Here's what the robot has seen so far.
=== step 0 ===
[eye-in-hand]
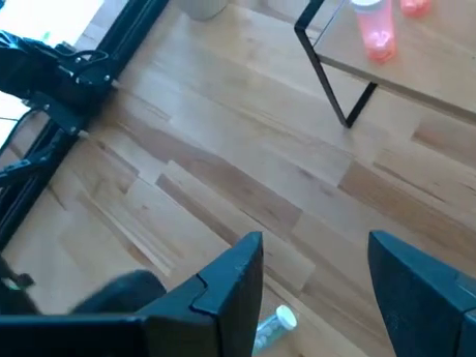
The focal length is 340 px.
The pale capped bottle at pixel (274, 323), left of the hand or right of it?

left

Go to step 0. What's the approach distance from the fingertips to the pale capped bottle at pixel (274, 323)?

8.1 in

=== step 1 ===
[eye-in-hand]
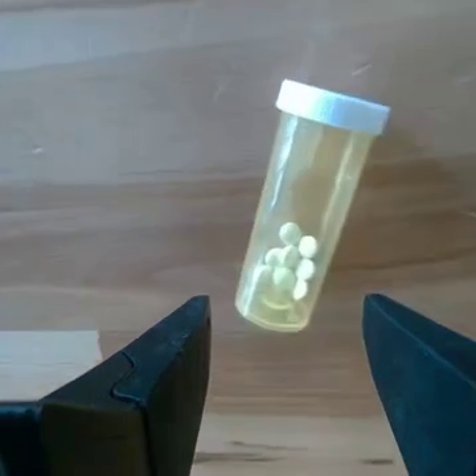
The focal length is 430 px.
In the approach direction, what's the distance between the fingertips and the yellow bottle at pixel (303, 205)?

0.7 in

